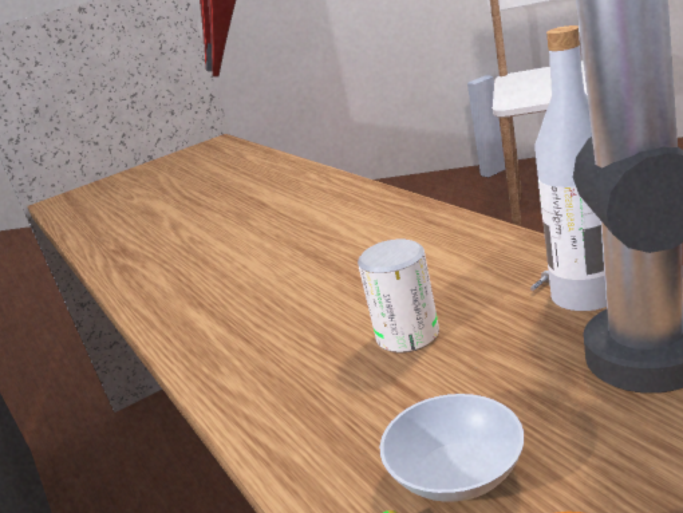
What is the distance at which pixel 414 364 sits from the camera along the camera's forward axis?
77.8 centimetres

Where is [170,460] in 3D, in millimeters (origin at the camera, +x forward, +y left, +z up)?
(1724, 411, -490)

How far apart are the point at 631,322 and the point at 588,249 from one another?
5.14 inches

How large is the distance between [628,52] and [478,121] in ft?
7.58

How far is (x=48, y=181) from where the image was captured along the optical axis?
172.0cm

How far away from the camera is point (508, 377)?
0.72 meters

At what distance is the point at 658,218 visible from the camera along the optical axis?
1.919ft

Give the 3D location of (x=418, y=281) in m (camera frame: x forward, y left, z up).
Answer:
(0.769, -0.083, -0.027)

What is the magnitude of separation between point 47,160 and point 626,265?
1454mm

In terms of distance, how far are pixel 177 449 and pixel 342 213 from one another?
0.86 m

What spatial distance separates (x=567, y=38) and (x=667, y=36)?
15.4cm

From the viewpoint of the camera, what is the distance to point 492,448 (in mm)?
627

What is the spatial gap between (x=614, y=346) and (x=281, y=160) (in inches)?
40.65

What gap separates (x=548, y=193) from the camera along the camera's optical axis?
75.8cm

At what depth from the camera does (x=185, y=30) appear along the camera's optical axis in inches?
70.61

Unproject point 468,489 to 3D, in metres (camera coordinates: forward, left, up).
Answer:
(0.550, -0.097, -0.179)

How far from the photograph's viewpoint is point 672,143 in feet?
1.91

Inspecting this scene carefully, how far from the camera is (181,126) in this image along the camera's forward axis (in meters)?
1.85
